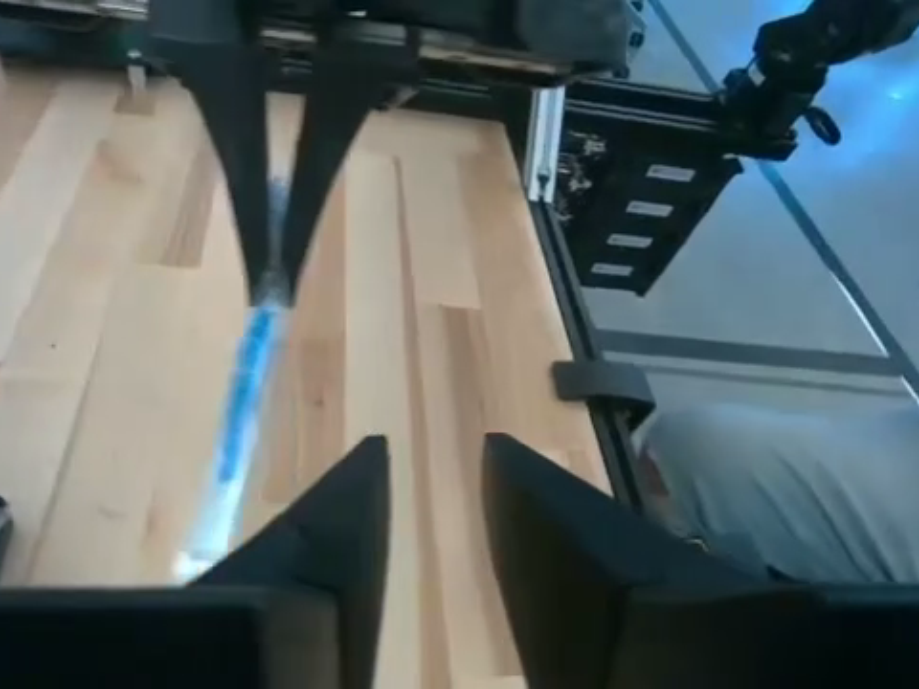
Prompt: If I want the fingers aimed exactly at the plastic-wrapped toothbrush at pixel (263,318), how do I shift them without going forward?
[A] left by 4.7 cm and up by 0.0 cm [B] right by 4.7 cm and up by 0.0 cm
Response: A

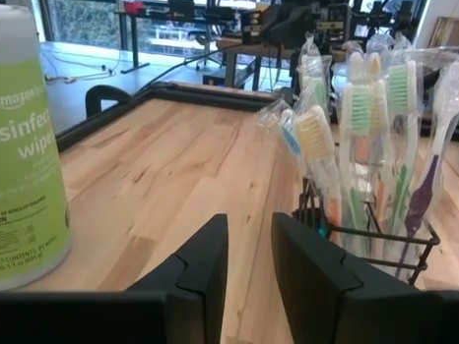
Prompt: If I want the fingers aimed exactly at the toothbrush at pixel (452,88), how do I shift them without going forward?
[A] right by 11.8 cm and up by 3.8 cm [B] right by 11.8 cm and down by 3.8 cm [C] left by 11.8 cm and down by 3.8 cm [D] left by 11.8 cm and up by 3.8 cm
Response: A

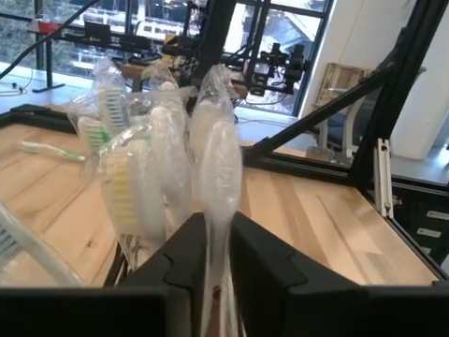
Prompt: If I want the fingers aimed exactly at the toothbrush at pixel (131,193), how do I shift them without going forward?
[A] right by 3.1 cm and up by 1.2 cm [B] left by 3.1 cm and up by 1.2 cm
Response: B

